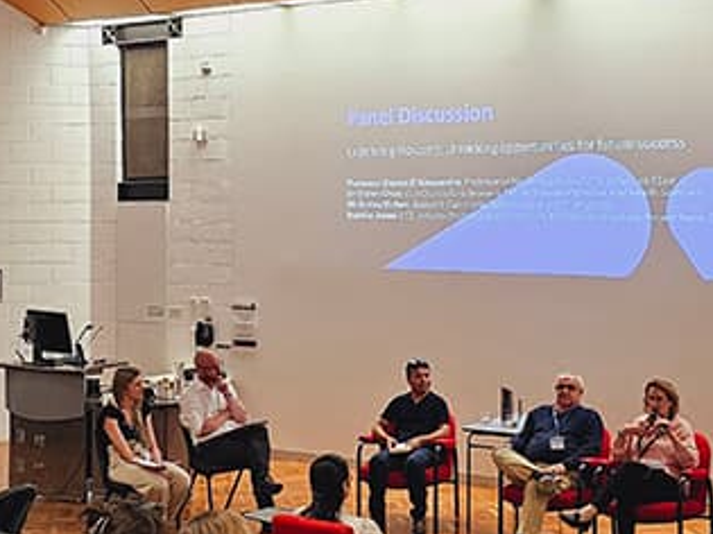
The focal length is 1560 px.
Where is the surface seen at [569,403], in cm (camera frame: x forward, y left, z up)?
(965, -130, -85)

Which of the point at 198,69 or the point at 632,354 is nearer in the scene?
the point at 632,354

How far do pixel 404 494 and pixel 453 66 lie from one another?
322cm

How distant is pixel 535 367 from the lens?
1148 centimetres

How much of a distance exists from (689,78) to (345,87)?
9.36 ft

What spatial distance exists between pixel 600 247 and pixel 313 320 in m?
2.58

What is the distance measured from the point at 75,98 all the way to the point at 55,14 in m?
0.77

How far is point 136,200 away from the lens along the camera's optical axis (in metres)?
13.7

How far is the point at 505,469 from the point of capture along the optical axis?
31.1 ft

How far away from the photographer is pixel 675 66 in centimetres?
1086

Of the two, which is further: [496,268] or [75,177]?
[75,177]

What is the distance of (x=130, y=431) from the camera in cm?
989

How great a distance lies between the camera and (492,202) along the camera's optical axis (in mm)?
11696

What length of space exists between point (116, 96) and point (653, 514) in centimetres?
697

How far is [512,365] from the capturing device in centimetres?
1160

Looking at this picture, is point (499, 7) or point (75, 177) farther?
point (75, 177)

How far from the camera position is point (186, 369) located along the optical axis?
40.6 feet

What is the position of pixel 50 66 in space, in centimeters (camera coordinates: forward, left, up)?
(1394, 274, 179)

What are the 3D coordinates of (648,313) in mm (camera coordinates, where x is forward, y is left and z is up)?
(10976, -2019, -329)

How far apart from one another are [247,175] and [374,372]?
2023mm

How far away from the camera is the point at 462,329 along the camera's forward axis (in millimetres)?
11817
